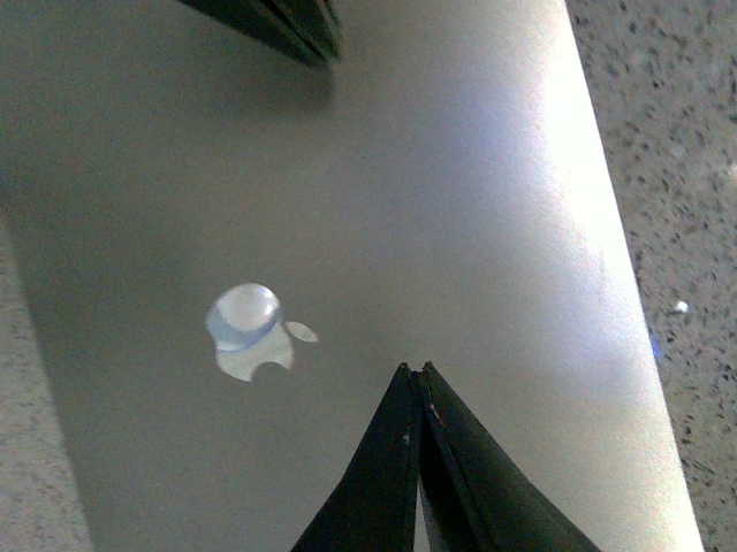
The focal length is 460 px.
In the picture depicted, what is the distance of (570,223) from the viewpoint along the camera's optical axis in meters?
0.113

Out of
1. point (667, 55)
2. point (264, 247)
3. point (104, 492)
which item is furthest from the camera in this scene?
point (104, 492)

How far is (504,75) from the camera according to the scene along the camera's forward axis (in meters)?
0.114

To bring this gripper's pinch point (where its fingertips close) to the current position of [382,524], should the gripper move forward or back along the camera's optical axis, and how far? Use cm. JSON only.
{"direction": "back", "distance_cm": 4.3}

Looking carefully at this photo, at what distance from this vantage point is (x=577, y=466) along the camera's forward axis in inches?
4.67

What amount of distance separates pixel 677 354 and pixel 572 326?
27 mm

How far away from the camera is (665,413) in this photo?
112 mm

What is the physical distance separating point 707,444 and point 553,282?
0.184ft

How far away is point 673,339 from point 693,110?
56 millimetres

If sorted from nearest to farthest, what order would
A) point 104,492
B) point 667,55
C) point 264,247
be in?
point 667,55, point 264,247, point 104,492

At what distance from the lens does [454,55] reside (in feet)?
0.381

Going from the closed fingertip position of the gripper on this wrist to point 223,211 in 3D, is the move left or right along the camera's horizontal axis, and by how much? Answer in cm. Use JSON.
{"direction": "left", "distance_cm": 5.6}

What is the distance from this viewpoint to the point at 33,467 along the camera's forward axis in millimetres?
211

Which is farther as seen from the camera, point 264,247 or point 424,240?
point 264,247

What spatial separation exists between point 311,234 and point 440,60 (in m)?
0.059

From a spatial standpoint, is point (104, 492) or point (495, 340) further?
point (104, 492)

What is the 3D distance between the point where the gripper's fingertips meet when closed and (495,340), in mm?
32

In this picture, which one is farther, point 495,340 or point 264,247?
point 264,247

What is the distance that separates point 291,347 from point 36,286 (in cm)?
13.3

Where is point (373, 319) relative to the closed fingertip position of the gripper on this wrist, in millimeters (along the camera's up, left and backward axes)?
(11, 7, -32)

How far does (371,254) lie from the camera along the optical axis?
0.131m

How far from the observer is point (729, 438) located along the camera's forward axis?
0.369 feet

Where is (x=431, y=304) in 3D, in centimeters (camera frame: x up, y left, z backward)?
(-0.6, -1.7, -12.6)

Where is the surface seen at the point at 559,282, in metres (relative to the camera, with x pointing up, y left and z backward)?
(0.000, -0.048, -0.115)

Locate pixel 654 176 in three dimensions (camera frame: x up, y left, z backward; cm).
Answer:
(2.6, -7.0, -11.2)

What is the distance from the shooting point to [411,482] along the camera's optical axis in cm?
6.5

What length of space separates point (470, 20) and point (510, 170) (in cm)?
3.9
